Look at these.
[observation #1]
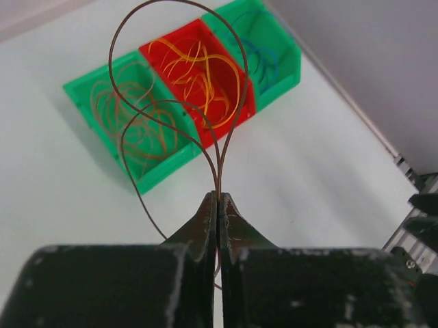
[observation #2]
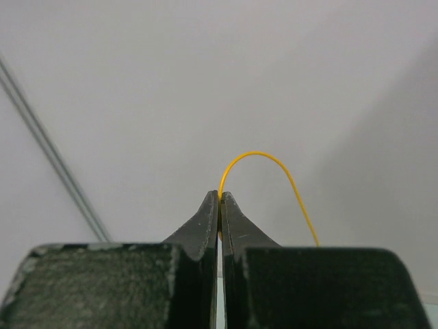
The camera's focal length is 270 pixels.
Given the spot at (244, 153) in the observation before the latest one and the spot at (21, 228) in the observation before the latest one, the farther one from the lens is the spot at (244, 153) in the observation before the latest one.
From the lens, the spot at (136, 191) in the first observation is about 429 mm away.
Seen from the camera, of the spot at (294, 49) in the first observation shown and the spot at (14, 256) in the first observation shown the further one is the spot at (294, 49) in the first observation shown.
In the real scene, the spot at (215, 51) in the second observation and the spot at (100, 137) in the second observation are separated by 413 mm, point to point.
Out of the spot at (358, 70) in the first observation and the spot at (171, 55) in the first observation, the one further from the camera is the spot at (358, 70) in the first observation.
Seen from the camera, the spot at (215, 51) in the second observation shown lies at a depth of 534 mm.
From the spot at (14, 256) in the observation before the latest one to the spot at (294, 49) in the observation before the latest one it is 546 mm.
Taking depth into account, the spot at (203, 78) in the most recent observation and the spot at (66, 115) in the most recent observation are 437 mm apart.
